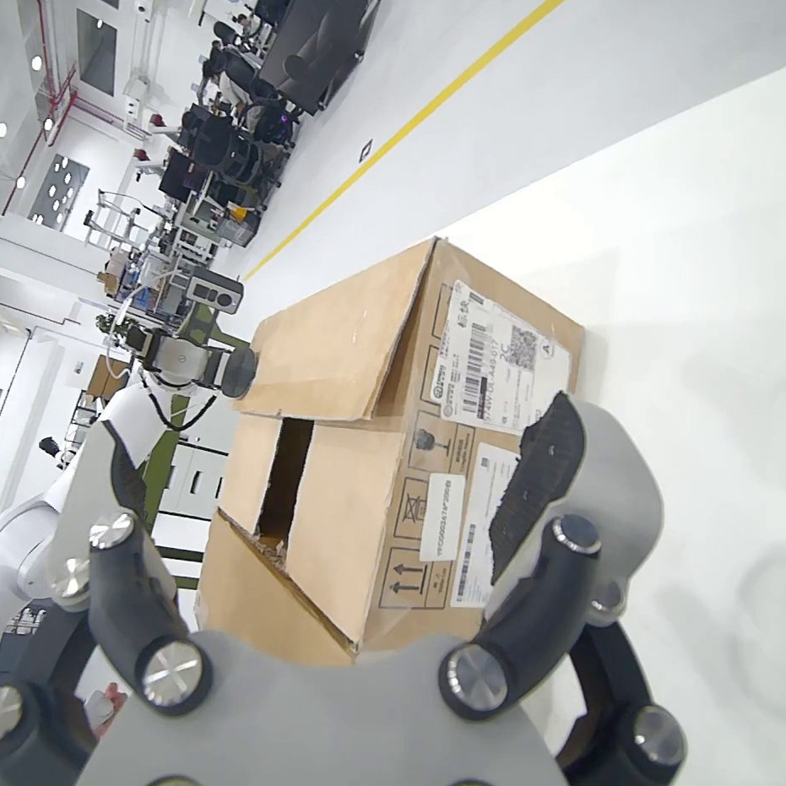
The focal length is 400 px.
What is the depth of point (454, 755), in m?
0.047
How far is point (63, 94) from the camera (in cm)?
541.5
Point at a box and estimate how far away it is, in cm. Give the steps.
Location: (390, 403)
Edges: (334, 639), (447, 243)
Span in pixels = √((447 − 334)² + (639 − 243)²) = 412 px
Physical span ≈ 23.8 cm
Depth = focal length × physical span ÷ span in pixels = 400 × 23.8 ÷ 412 = 23.1 cm
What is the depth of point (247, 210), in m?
3.769
